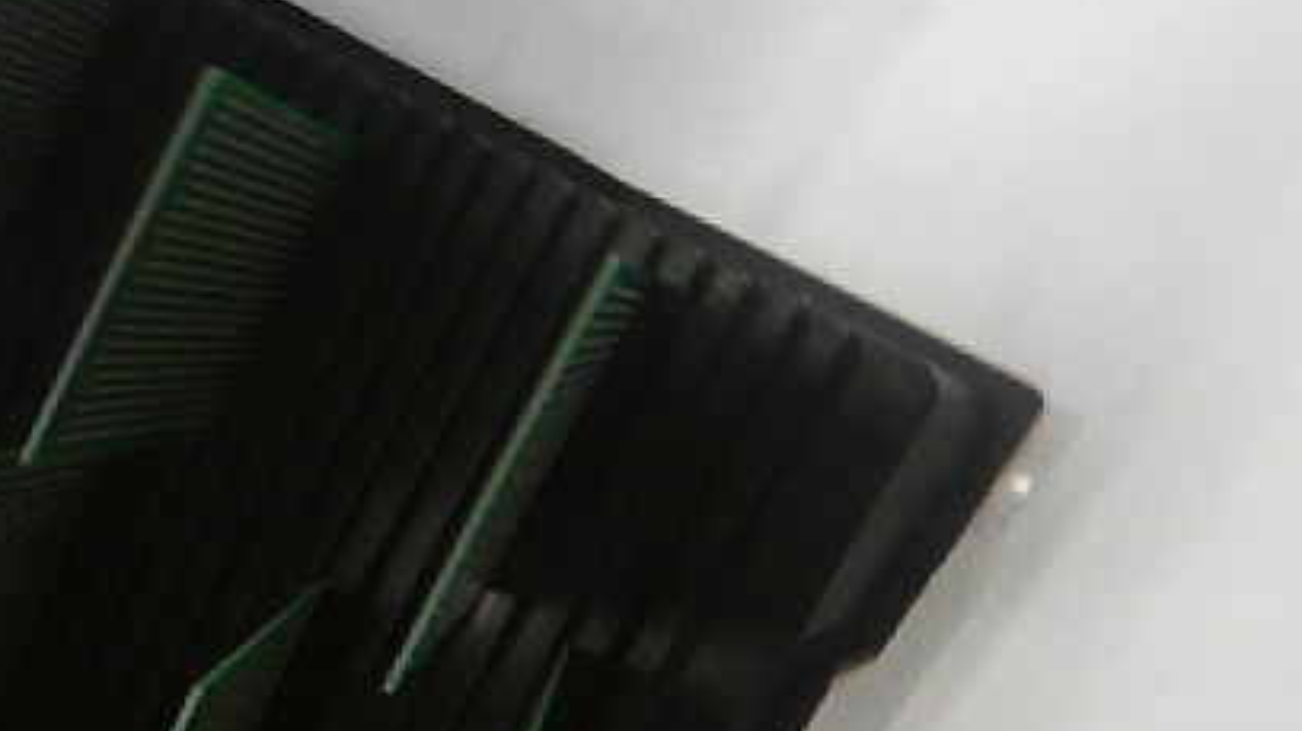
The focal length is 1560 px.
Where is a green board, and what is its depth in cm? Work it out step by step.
Pixel: (247, 173)
Edges: (118, 444), (279, 104)
Size in the image = √((279 − 118)² + (444 − 104)²) = 376 px
True size ≈ 5.8 cm
Depth = focal length × true size / size in the image = 1560 × 5.8 / 376 = 24.1 cm
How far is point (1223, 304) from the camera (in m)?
0.255
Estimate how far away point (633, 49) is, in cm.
30.3
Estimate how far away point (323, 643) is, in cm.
27.6
